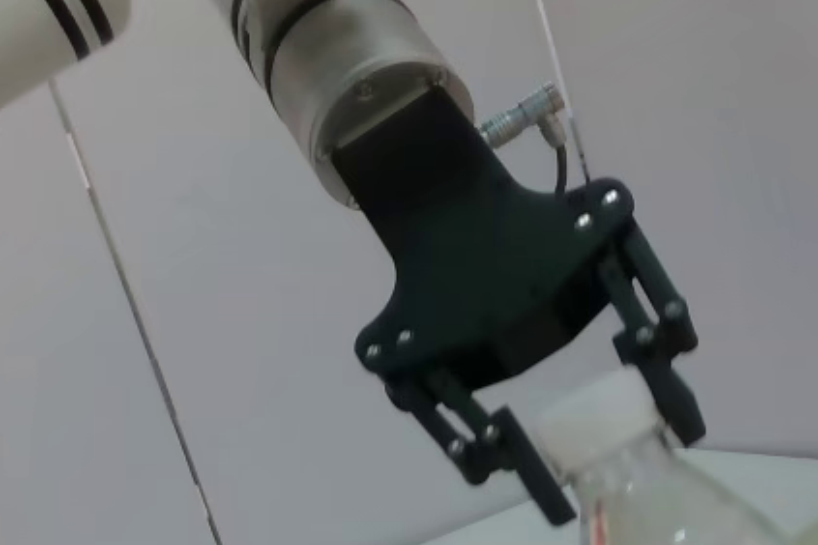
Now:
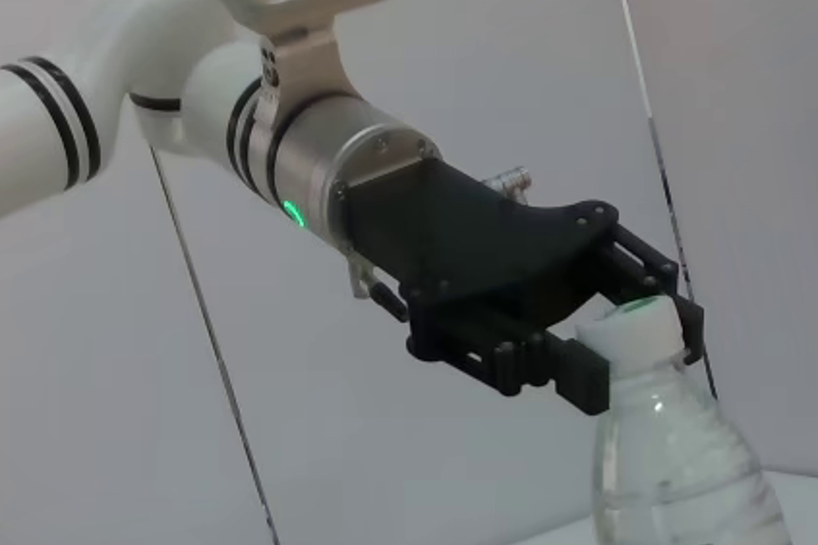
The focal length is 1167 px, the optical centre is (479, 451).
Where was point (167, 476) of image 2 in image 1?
[102, 476]
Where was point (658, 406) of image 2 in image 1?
moved
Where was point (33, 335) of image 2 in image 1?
out of view
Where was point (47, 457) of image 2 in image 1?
out of view
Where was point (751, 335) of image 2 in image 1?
hidden
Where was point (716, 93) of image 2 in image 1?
[629, 78]
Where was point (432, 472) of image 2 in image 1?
[368, 461]
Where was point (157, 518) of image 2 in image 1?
[94, 519]
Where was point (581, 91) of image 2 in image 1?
[497, 80]
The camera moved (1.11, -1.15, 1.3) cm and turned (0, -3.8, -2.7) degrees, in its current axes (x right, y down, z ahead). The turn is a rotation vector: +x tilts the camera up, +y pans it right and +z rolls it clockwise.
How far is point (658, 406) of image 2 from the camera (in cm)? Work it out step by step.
Match in image 1: it moved, so can't triangulate
Estimated depth ≈ 39.3 cm
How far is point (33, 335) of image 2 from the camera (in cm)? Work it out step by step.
Match in image 1: out of view, so can't triangulate
Estimated depth ≈ 86.5 cm
